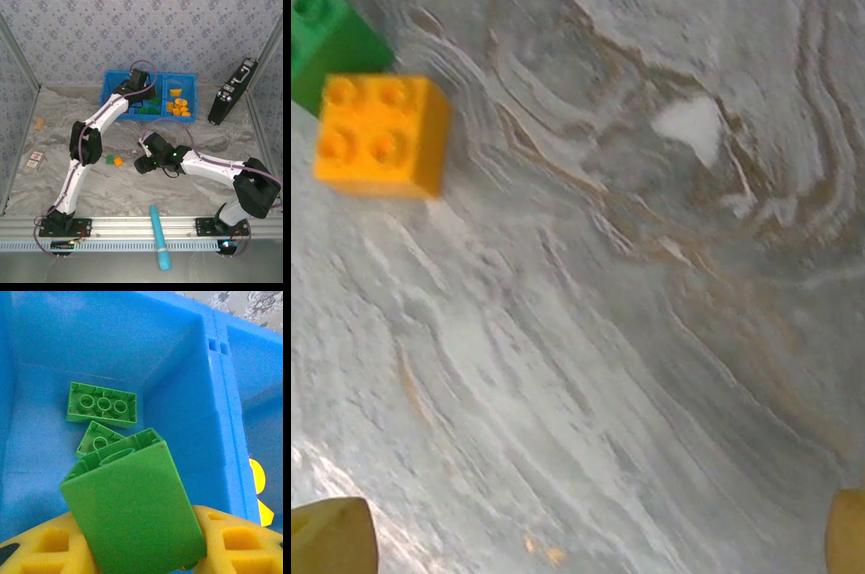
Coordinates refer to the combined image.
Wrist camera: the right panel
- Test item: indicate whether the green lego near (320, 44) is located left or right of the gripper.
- left
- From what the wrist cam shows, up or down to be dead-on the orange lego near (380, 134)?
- up
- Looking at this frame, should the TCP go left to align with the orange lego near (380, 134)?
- yes
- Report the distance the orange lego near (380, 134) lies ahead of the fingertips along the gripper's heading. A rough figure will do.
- 0.11 m
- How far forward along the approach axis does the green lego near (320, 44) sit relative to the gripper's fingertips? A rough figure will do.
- 0.12 m
